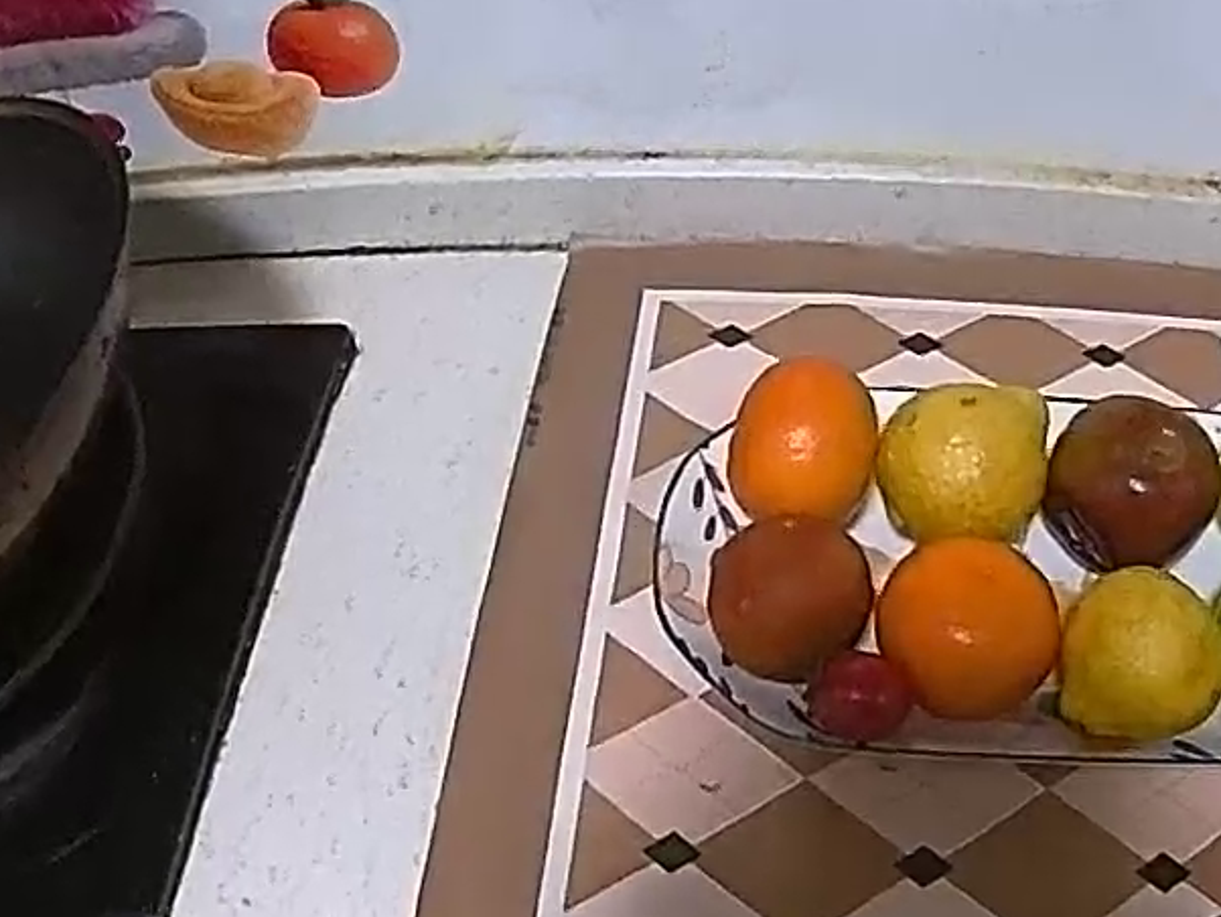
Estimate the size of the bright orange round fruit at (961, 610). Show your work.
Actual span ≈ 6.1 cm
Endpoints: (917, 548), (1024, 700)
Apparent span = sqrt((1024 - 917)^2 + (700 - 548)^2) = 186 px
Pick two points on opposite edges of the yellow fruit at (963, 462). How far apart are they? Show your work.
Actual span ≈ 6.0 cm
Endpoints: (875, 461), (1045, 464)
Apparent span = sqrt((1045 - 875)^2 + (464 - 461)^2) = 170 px
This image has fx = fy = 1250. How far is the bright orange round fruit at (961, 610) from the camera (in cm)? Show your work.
Distance = focal length * actual span / apparent span = 1250 * 6.1 / 186 = 41.0 cm
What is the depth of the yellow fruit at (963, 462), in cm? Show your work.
Distance = focal length * actual span / apparent span = 1250 * 6.0 / 170 = 44.1 cm
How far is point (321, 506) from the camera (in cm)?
50.3
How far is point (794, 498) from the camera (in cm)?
42.8
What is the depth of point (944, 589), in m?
0.395
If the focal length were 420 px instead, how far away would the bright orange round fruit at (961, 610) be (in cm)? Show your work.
Distance = focal length * actual span / apparent span = 420 * 6.1 / 186 = 13.8 cm
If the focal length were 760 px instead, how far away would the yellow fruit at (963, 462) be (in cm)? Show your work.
Distance = focal length * actual span / apparent span = 760 * 6.0 / 170 = 26.8 cm
